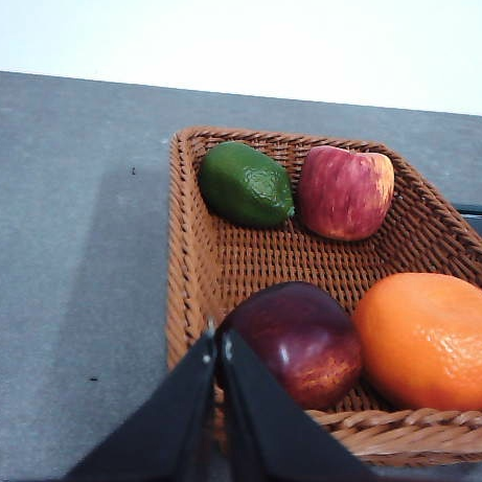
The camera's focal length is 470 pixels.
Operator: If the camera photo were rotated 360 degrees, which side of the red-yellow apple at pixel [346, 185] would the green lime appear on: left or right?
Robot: left
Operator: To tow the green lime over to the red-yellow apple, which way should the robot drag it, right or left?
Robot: right
